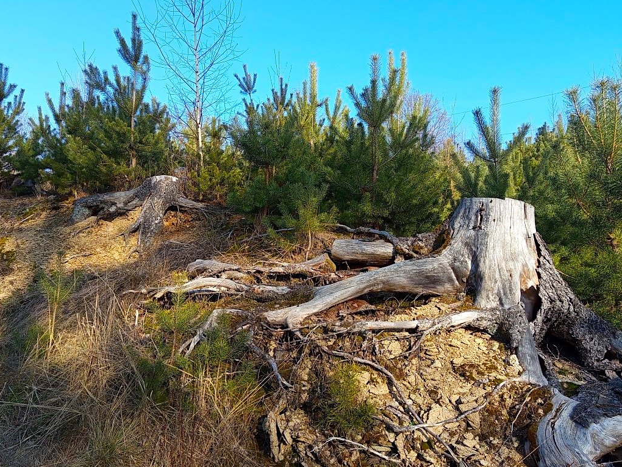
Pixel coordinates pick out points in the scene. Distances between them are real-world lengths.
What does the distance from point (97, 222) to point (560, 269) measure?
628cm

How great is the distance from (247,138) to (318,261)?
179 cm

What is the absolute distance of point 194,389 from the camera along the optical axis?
2.35 metres

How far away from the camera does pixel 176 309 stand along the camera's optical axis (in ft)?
8.54

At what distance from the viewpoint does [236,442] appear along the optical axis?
2.17 m

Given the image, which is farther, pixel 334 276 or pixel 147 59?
pixel 147 59

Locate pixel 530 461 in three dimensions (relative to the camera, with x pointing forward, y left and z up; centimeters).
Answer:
(202, -119, -124)

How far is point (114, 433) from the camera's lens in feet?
7.19

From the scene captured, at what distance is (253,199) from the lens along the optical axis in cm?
448

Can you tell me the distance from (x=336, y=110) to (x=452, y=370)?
6.02m

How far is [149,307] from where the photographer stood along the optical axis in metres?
3.27

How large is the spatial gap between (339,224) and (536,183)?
2600 millimetres

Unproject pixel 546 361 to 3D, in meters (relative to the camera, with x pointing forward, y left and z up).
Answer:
(2.74, -1.73, -0.94)

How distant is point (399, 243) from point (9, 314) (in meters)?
4.30

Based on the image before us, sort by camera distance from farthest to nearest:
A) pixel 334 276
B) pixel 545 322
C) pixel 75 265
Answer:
pixel 75 265
pixel 334 276
pixel 545 322

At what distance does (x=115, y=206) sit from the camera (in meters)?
5.74

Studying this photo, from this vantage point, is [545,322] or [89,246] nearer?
[545,322]

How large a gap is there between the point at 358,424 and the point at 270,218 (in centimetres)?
273

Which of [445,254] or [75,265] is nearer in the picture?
[445,254]

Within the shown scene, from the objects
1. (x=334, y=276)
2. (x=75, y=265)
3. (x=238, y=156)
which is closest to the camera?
(x=334, y=276)

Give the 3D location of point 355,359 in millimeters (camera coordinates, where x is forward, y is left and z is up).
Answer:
(2510, -302, -871)

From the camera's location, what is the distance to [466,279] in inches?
125

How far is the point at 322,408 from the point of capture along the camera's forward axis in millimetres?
2206
